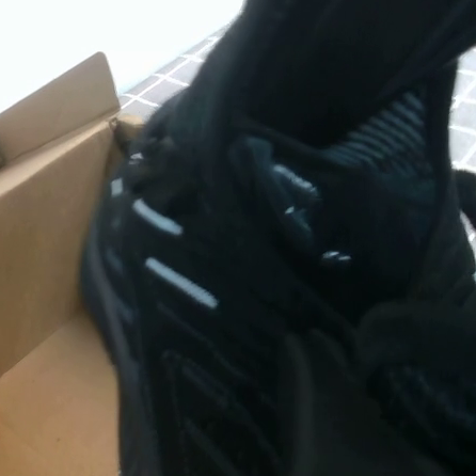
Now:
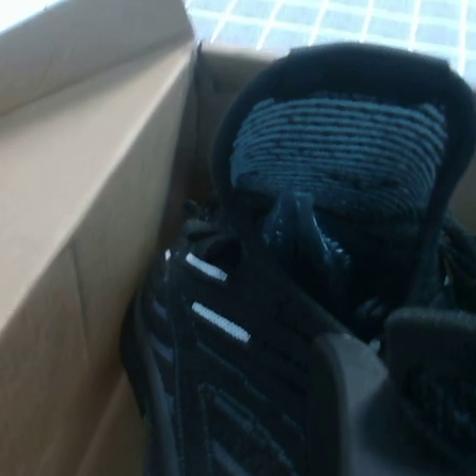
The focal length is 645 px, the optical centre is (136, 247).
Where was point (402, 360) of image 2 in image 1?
on the gripper
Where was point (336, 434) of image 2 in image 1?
on the gripper
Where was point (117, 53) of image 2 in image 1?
[89, 116]
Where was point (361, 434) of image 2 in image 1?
on the gripper
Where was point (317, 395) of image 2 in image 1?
on the gripper
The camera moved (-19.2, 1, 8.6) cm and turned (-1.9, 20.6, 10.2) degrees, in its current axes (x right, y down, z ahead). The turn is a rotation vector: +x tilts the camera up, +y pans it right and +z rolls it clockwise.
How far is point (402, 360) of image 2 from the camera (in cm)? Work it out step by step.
Same point in image 1: it moves with the camera, so can't triangulate
Depth ≈ 10.5 cm
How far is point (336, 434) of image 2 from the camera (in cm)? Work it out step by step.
Same point in image 1: it moves with the camera, so can't triangulate
Depth ≈ 7.6 cm
